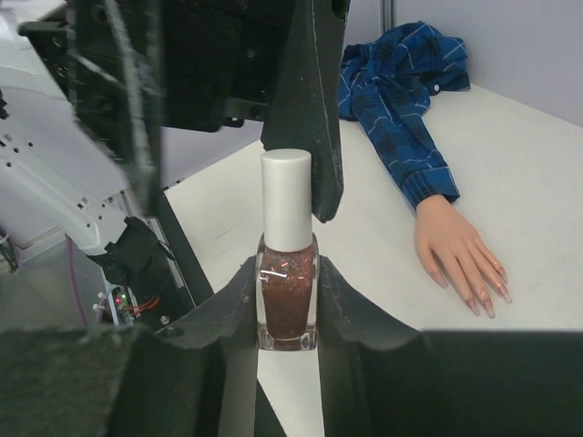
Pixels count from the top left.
Tell me the x, y and z of the small polish bottle as seen from the camera, in centimeters, with x right, y down, z forward.
Answer: (-0.1, 1.1, 11.5)
